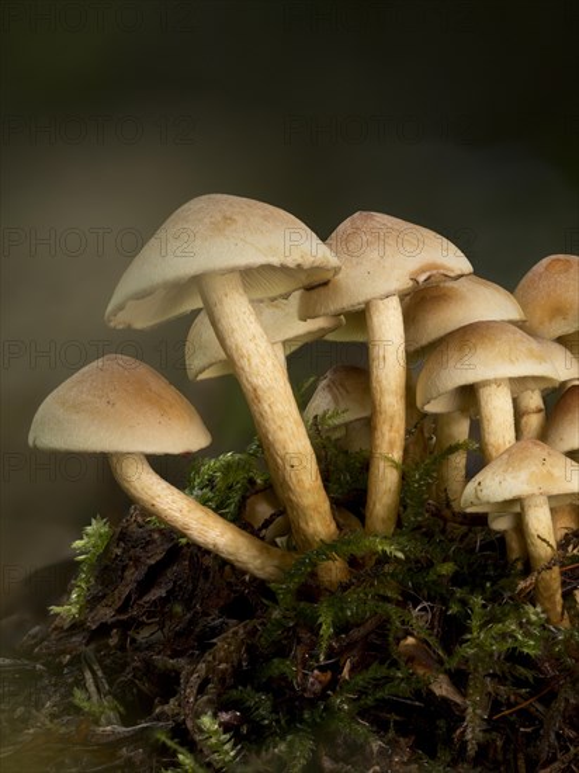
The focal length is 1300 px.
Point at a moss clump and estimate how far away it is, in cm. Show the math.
Location: (86, 567)
Endpoints: (68, 619), (100, 517)
Span in the image = √((100 - 68)² + (619 - 517)²) = 107 px
Real span ≈ 2.5 cm
Depth = focal length · real span / span in the image = 1300 · 2.5 / 107 = 30.4 cm
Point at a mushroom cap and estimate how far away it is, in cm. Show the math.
Location: (221, 253)
Endpoints: (117, 287), (314, 234)
Span in the image = √((314 - 117)² + (287 - 234)²) = 204 px
Real span ≈ 3.7 cm
Depth = focal length · real span / span in the image = 1300 · 3.7 / 204 = 23.6 cm
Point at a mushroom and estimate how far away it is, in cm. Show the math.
Location: (226, 284)
Endpoints: (193, 200), (342, 574)
Span in the image = √((342 - 193)² + (574 - 200)²) = 403 px
Real span ≈ 7.8 cm
Depth = focal length · real span / span in the image = 1300 · 7.8 / 403 = 25.2 cm
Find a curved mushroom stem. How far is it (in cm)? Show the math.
Location: (270, 408)
Endpoints: (219, 276), (321, 543)
Span in the image = √((321 - 219)² + (543 - 276)²) = 286 px
Real span ≈ 5.6 cm
Depth = focal length · real span / span in the image = 1300 · 5.6 / 286 = 25.5 cm
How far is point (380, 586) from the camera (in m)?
0.26
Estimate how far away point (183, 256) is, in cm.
22.6
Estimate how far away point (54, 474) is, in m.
0.40
